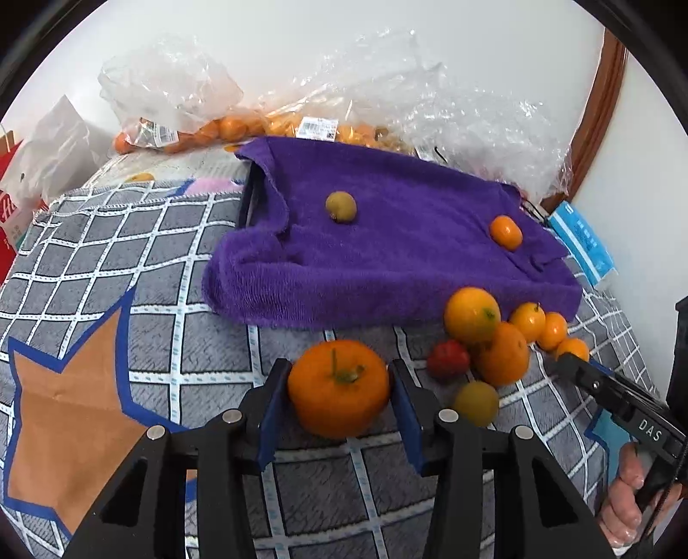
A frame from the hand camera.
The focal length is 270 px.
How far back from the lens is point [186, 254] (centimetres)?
15 cm.
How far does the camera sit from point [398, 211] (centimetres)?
24 cm.
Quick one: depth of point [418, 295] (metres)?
0.14 m.
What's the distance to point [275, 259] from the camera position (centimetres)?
13 cm.
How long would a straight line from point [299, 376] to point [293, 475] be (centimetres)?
4 cm.
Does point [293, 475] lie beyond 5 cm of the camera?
Yes.
